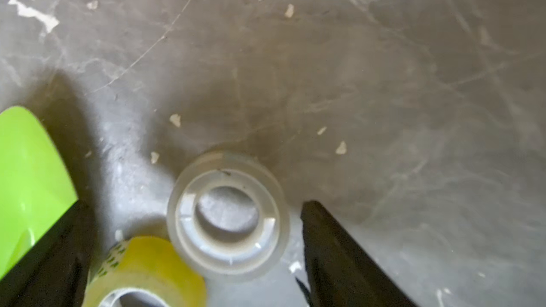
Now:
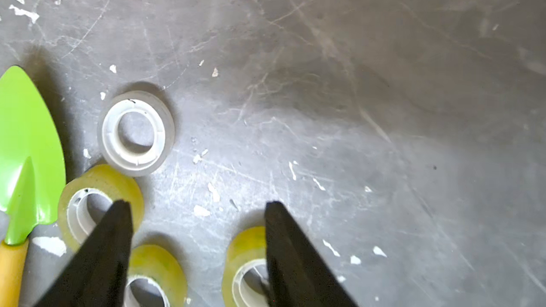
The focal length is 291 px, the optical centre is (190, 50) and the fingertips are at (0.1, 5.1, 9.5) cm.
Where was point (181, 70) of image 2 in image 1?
[286, 137]
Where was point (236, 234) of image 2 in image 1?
out of view
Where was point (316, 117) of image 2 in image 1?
[491, 233]
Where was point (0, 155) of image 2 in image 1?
out of view
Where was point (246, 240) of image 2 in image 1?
out of view
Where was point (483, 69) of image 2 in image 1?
out of view
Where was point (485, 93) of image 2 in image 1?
out of view
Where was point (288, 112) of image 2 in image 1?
[449, 221]
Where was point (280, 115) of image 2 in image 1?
[435, 222]
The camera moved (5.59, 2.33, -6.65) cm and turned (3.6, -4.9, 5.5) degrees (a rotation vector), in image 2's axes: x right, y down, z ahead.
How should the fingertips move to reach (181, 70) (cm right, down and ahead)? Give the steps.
In image 1: (286, 137)
Lens distortion: small
With the camera's turn undone = (286, 137) rotated by (-3.6, 4.9, -5.5) degrees = (326, 149)
Parallax in x = 326 - 181 = 145 px
Pixels from centre = 326 - 190 = 136 px
Depth = (focal length · move right - pixels from centre · move ahead) / parallax = (291 · 5.59 - 136 · (-6.65)) / 145 = (1626.69 - (-904.4)) / 145 = 2531.09 / 145 = 17.5 cm
Right of the camera = (x - centre x) · depth / focal length = (181 - 190) · 17.5 / 291 = -0.5 cm
Down from the camera = (y - centre y) · depth / focal length = (70 - 50) · 17.5 / 291 = 1.2 cm
From the fingertips = (right, down, depth) - fingertips = (-0.5, 1.2, 17.5) - (0.1, 5.1, 9.5) = (-0.6, -3.9, 8.0) cm
Between the fingers? no
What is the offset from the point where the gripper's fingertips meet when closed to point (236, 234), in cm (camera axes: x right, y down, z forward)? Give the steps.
In image 1: out of view, so can't triangulate
Estimated depth ≈ 17.1 cm
Right of the camera ≈ 2.7 cm
Down from the camera ≈ 10.1 cm
From the fingertips = (right, down, depth) - fingertips = (2.7, 10.1, 17.1) - (0.1, 5.1, 9.5) = (2.6, 5.0, 7.6) cm
Between the fingers? no
